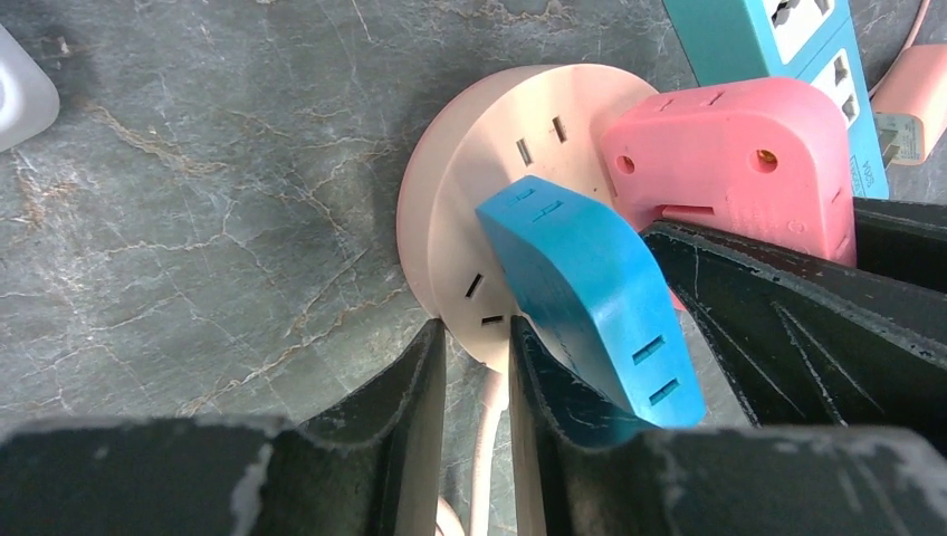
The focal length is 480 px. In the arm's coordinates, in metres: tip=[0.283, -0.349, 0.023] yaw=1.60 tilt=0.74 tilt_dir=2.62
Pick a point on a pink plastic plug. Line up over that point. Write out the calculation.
Pink plastic plug: at (725, 153)
Going straight down, the gripper lands at: (474, 329)
Error right in the image ≈ 0.039 m
Error up in the image ≈ 0.054 m
Image right, in the arm's axes = (cos(yaw), sin(yaw)) = (cos(1.60), sin(1.60)) = (-0.029, 1.000)
Image up, in the arm's axes = (-sin(yaw), cos(yaw)) = (-1.000, -0.029)
Move = error right × image right + error up × image up = 0.039 × (-0.029, 1.000) + 0.054 × (-1.000, -0.029) = (-0.055, 0.037) m
Target = tip + move = (0.283, -0.349) + (-0.055, 0.037) = (0.228, -0.312) m
Distance to move = √((-0.055)² + 0.037²) = 0.066 m
Already lined up (within 0.02 m)? 0.066 ≥ 0.02, so no
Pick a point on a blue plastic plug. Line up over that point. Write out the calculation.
Blue plastic plug: at (586, 284)
Going straight down, the gripper lands at: (474, 329)
Error right in the image ≈ -0.003 m
Error up in the image ≈ 0.031 m
Image right, in the arm's axes = (cos(yaw), sin(yaw)) = (cos(1.60), sin(1.60)) = (-0.029, 1.000)
Image up, in the arm's axes = (-sin(yaw), cos(yaw)) = (-1.000, -0.029)
Move = error right × image right + error up × image up = -0.003 × (-0.029, 1.000) + 0.031 × (-1.000, -0.029) = (-0.031, -0.004) m
Target = tip + move = (0.283, -0.349) + (-0.031, -0.004) = (0.252, -0.353) m
Distance to move = √((-0.031)² + (-0.004)²) = 0.031 m
Already lined up (within 0.02 m)? 0.031 ≥ 0.02, so no
